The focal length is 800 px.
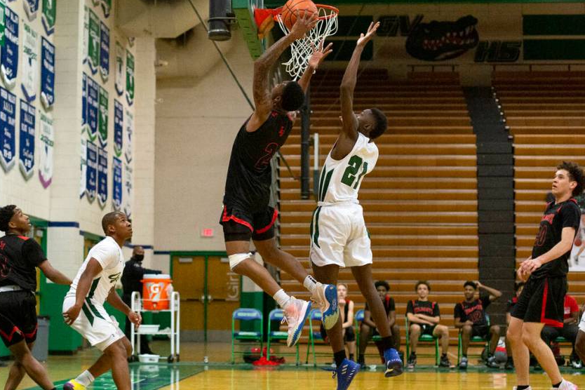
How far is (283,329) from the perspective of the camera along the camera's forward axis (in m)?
16.9

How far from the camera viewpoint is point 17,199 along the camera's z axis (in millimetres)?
12797

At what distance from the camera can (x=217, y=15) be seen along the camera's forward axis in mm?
7358

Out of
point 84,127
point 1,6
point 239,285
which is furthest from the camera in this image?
point 239,285

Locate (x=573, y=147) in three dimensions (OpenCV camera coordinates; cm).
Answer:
(662, -112, 1880)

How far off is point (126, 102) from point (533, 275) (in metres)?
13.1

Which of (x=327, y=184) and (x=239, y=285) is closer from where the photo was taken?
(x=327, y=184)

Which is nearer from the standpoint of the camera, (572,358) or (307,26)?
(307,26)

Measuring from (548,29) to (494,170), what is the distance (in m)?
6.04

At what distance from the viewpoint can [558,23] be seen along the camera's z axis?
22.3 m

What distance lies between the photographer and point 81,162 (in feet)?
47.9

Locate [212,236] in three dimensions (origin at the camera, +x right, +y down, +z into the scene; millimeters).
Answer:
(-1948, 1005, 19605)

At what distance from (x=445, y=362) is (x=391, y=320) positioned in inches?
40.4

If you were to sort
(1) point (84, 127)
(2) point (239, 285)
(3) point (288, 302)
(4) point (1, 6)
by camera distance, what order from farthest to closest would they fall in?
(2) point (239, 285) > (1) point (84, 127) > (4) point (1, 6) > (3) point (288, 302)

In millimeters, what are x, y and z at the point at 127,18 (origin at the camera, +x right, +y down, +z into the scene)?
(-3510, -3748, 17096)

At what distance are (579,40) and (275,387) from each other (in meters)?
17.1

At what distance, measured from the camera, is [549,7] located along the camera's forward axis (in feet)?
74.1

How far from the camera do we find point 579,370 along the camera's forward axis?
11656mm

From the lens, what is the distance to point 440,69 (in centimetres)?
2297

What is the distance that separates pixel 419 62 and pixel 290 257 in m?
17.5

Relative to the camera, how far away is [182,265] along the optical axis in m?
19.7

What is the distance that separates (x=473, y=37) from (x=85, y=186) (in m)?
11.9

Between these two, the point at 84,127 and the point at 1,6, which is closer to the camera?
the point at 1,6
